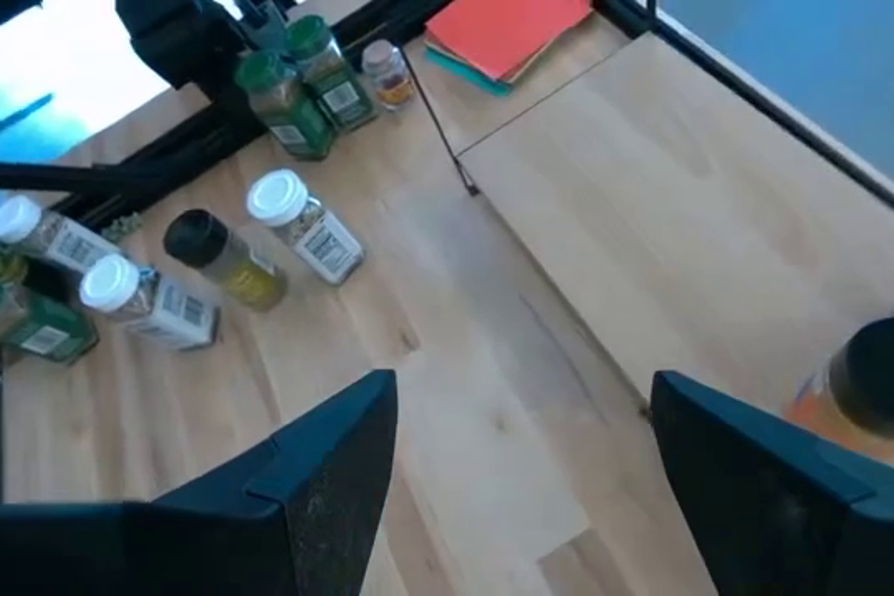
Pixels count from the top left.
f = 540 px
how far sideways is the white-lidded jar near (285, 207) from the tool tip
A) left: 15.2 centimetres
B) right: 15.2 centimetres

A) left: 15.2 centimetres

How long is a straight line from the fingertips to the black lid near (196, 234)?
A) 81.0 centimetres
B) 37.3 centimetres

B) 37.3 centimetres

Approach-axis distance from fingertips to the white-lidded jar near (285, 207), please.
A) 29.7 centimetres
B) 46.9 centimetres

A) 29.7 centimetres

